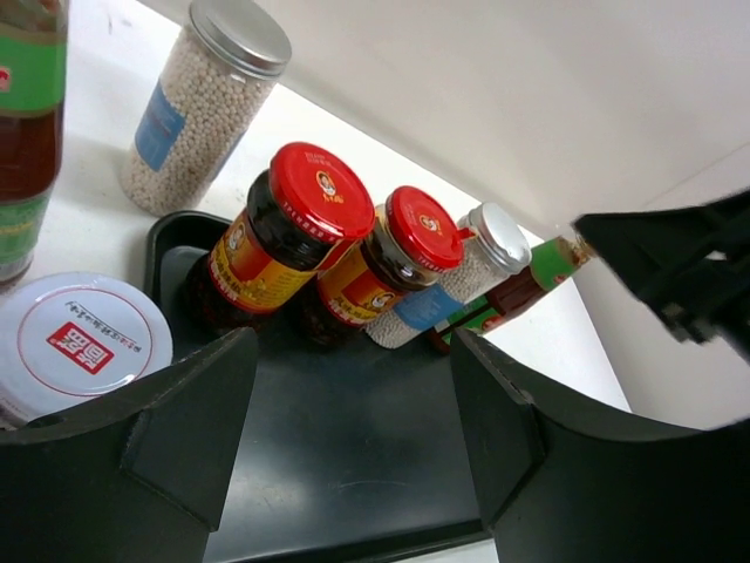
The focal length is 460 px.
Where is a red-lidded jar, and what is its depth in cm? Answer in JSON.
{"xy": [308, 210], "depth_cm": 22.8}
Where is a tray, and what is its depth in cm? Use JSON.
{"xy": [353, 472], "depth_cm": 32.9}
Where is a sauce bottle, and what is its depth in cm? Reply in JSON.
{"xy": [32, 24], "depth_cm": 14.5}
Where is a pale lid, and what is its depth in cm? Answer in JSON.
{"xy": [82, 334], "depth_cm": 17.0}
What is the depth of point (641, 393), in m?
0.781
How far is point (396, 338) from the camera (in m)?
0.405
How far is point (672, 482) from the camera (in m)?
0.046
